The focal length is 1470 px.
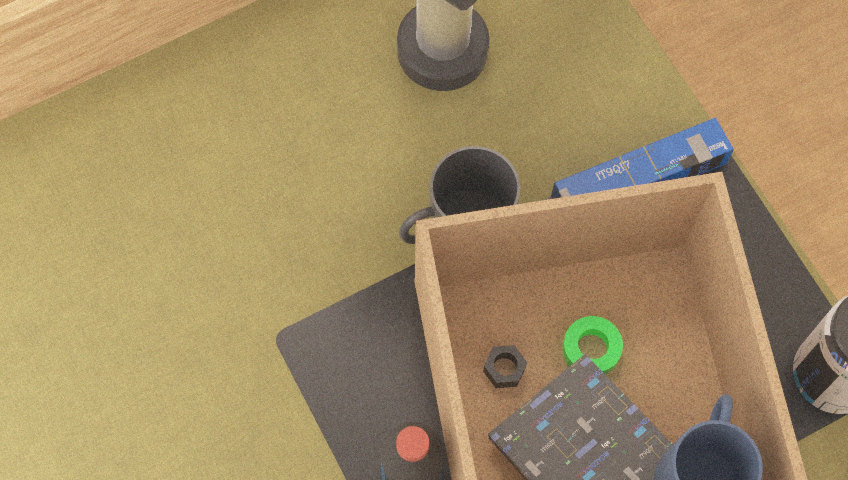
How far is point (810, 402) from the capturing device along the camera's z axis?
150.5 centimetres

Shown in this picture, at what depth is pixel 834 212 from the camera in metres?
2.608

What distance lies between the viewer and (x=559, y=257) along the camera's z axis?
153.5 centimetres

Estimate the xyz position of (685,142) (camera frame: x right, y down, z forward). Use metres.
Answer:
(0.280, -0.104, 1.578)

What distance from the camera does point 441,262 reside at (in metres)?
1.486

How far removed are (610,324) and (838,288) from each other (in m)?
1.164

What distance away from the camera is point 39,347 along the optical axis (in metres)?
1.525

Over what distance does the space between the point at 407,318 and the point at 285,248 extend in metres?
0.152

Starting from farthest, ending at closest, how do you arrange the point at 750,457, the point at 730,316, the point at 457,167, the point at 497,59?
the point at 497,59, the point at 457,167, the point at 730,316, the point at 750,457

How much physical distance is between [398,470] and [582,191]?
376 millimetres

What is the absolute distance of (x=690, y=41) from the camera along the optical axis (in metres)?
2.732

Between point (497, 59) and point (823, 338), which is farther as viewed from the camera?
point (497, 59)

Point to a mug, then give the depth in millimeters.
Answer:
[712, 451], 1425 millimeters

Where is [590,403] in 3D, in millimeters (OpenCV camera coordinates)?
(166, 163, 1466)

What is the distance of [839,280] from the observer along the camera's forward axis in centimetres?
256.1

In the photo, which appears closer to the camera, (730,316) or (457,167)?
(730,316)

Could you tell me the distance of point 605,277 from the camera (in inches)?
61.30

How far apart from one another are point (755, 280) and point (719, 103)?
117.6cm
